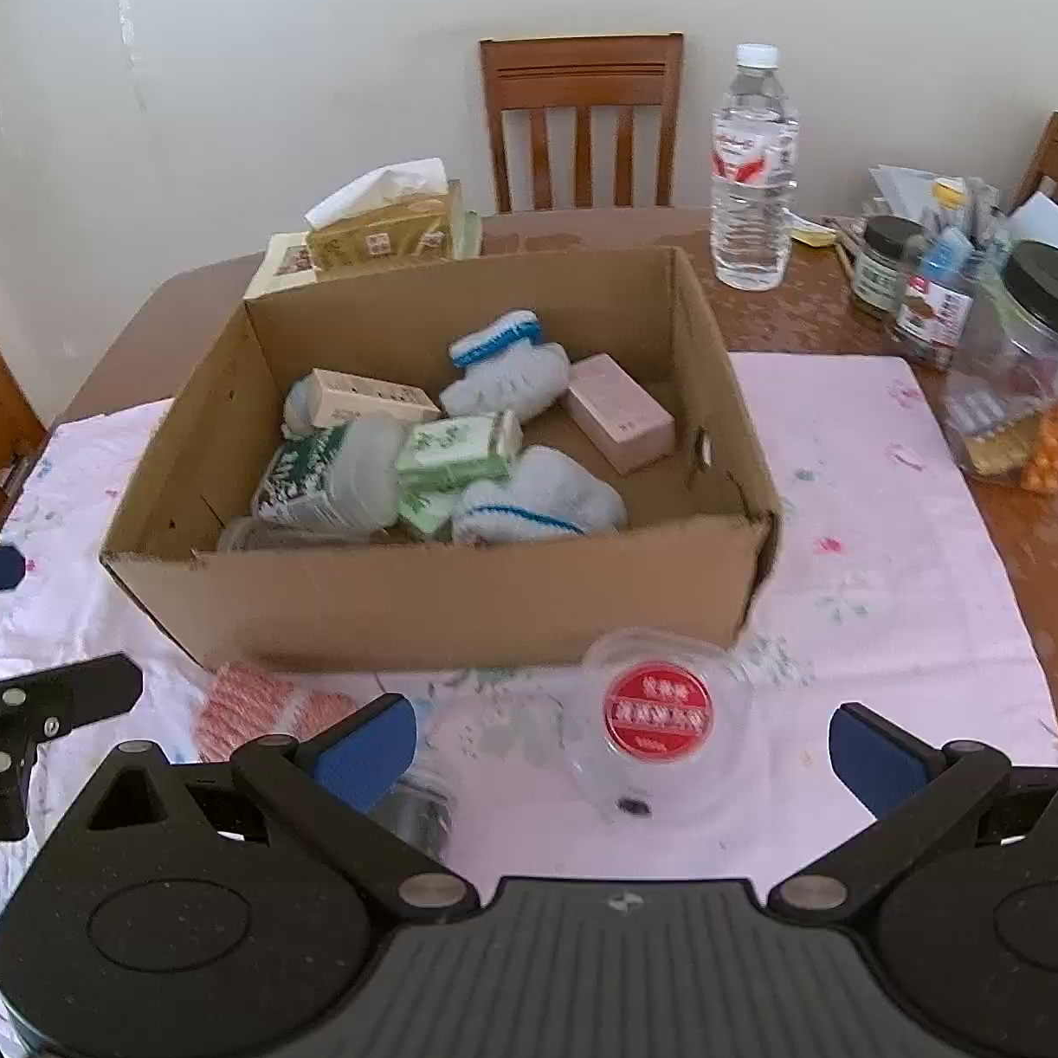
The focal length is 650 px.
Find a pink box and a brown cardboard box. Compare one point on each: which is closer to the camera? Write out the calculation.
Pink box: at (635, 431), depth ~ 36.4 cm
Brown cardboard box: at (692, 560), depth ~ 23.9 cm
Comparison: 23.9 < 36.4
Answer: brown cardboard box
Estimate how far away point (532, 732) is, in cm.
28.7
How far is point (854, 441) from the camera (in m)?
0.40
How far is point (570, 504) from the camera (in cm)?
32.7
